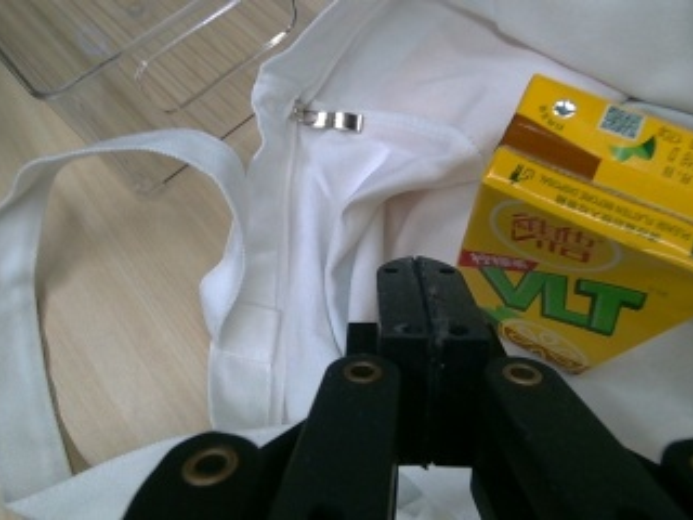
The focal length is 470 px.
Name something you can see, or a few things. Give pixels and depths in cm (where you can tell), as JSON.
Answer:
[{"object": "yellow drink carton", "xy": [611, 224], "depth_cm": 10.8}, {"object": "white cloth bag", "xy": [343, 206], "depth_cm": 18.9}, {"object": "clear plastic tray", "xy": [128, 44]}]

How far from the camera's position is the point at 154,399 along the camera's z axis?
8.34 inches

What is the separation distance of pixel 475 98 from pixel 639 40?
6.8cm

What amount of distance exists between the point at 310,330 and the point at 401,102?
12.1 centimetres

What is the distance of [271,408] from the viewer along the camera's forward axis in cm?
19.4

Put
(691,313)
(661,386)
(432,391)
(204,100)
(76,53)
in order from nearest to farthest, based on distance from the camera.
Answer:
(432,391), (691,313), (661,386), (204,100), (76,53)

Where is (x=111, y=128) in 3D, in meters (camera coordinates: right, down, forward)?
(-0.136, -0.076, 0.279)

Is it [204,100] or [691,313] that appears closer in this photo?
[691,313]

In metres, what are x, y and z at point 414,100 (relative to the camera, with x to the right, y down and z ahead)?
(0.033, -0.077, 0.227)

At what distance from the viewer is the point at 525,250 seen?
134 mm

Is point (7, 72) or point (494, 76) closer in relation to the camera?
point (494, 76)

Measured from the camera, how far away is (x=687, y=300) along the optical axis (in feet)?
0.363

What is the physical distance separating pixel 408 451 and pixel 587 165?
8.3cm

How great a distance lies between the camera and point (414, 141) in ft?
0.688

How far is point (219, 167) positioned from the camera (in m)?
0.179

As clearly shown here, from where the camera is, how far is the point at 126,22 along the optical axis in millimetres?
315

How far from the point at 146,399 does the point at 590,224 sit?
0.193 metres

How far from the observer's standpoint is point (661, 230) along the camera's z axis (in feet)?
0.345
